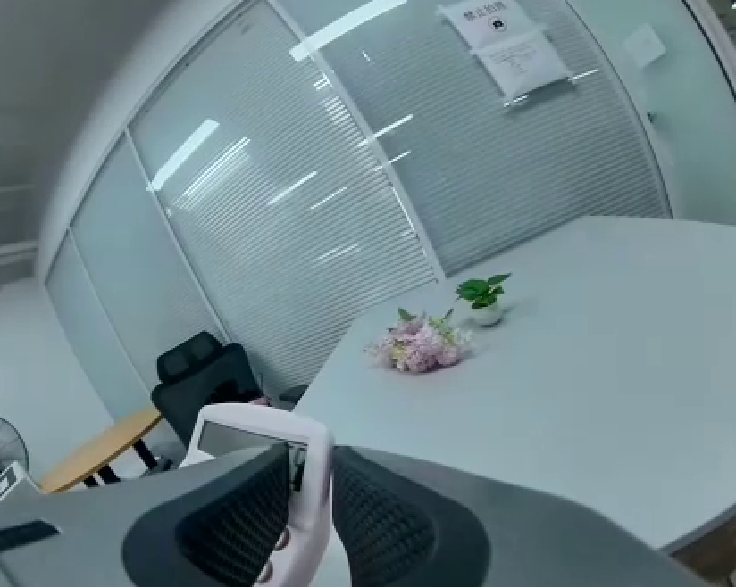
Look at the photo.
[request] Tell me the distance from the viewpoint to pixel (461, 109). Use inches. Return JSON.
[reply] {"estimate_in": 38}
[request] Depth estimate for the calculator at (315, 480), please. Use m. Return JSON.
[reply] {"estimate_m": 0.10}
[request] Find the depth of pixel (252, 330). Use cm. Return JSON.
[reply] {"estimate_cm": 133}
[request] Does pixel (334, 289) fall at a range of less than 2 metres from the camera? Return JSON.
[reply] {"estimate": true}
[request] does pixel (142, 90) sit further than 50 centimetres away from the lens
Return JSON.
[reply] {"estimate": true}
